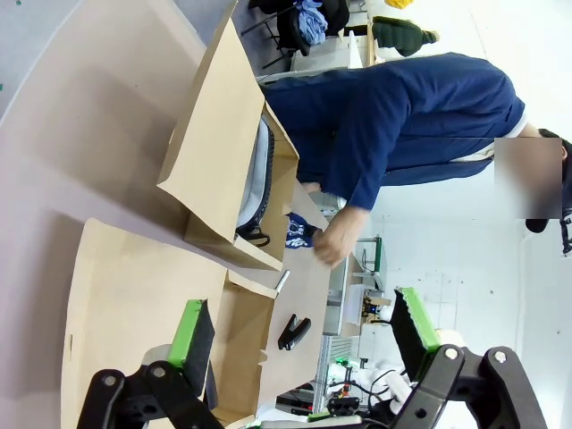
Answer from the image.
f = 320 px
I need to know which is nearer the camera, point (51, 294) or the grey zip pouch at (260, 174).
point (51, 294)
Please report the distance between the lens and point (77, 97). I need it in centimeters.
27.3
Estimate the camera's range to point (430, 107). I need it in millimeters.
606
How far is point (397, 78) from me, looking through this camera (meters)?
0.576
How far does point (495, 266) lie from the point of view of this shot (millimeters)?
2797
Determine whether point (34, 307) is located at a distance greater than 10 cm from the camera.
Yes
